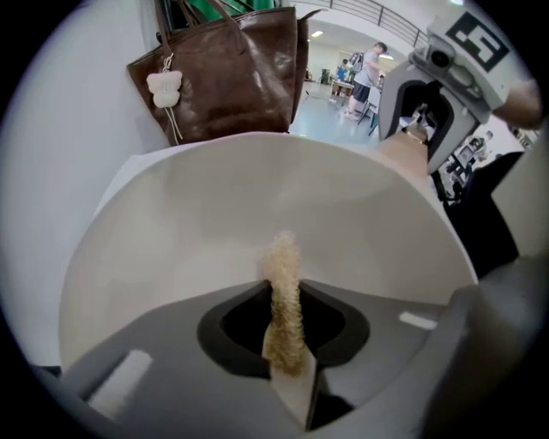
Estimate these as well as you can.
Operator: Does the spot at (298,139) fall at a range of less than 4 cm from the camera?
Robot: no
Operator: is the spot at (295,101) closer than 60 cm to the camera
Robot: yes
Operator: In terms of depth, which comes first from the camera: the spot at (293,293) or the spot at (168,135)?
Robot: the spot at (293,293)
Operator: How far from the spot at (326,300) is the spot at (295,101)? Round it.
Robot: 40 cm
